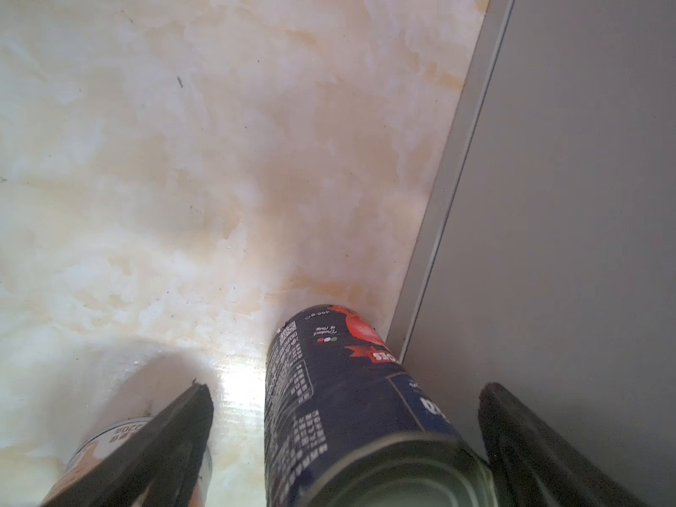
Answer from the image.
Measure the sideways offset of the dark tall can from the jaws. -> right by 0.6 cm
